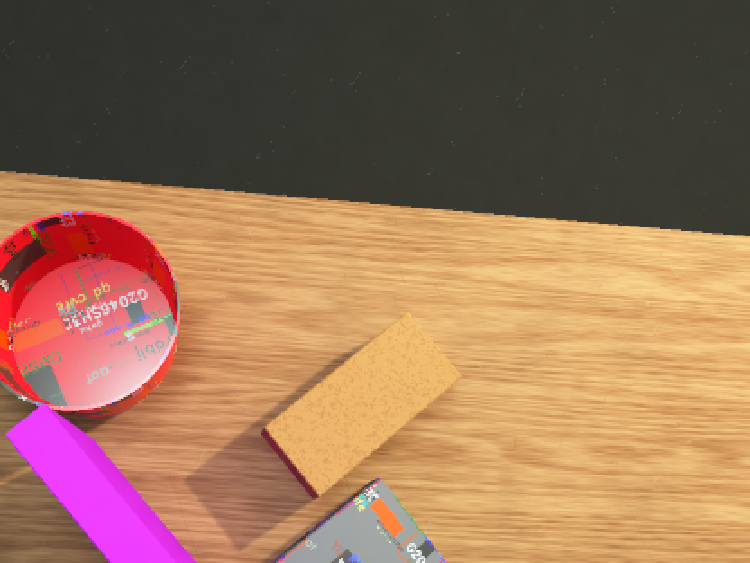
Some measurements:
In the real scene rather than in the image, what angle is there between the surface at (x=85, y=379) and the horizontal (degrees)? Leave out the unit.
0
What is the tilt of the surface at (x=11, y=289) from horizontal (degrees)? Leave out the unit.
84
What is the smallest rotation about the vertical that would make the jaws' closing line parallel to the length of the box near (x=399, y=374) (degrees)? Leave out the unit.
39
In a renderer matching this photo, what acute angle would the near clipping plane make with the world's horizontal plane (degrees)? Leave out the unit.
18
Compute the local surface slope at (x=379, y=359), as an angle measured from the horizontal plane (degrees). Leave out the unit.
0
